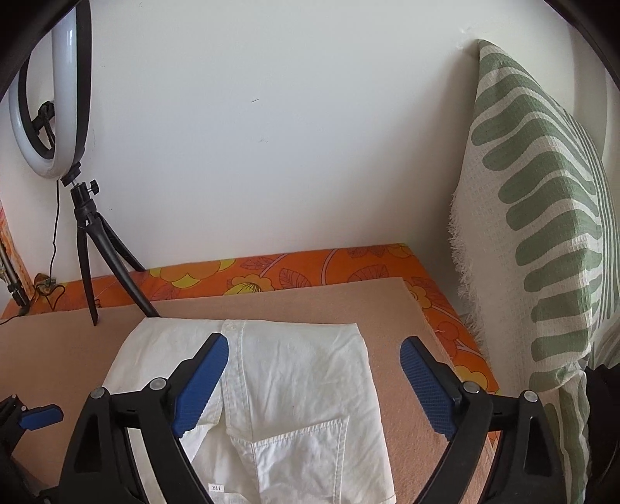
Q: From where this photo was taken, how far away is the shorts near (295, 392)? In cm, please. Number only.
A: 17.9
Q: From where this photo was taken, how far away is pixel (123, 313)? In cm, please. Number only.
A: 26.7
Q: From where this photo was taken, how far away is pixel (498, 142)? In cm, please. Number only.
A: 20.2
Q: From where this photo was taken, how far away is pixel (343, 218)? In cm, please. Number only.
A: 38.6
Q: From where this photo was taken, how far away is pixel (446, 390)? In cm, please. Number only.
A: 6.4
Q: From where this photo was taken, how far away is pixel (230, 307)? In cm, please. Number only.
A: 29.3
